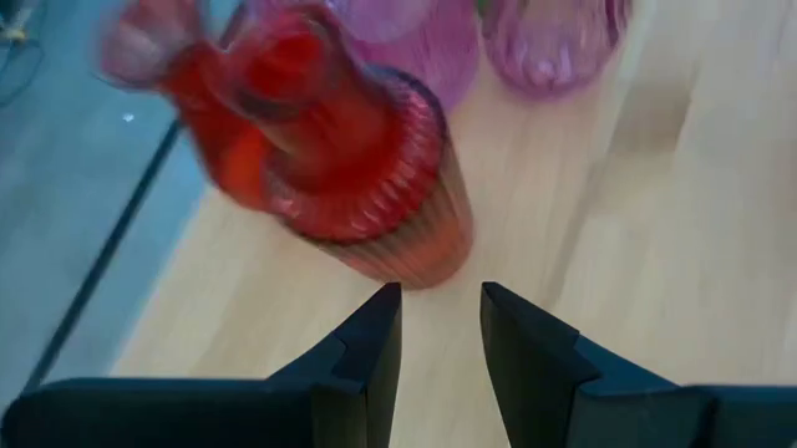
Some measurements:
(1) Were the pink ribbed vase seen at (552, 37) dragged directly away from the gripper, would it drift right or left in this view?
Solution: right
(2) If you numbered the red vase seen at (364, 176) and the pink ribbed vase seen at (552, 37) from left to right, which would get number 1: the red vase seen at (364, 176) or the pink ribbed vase seen at (552, 37)?
Solution: the red vase
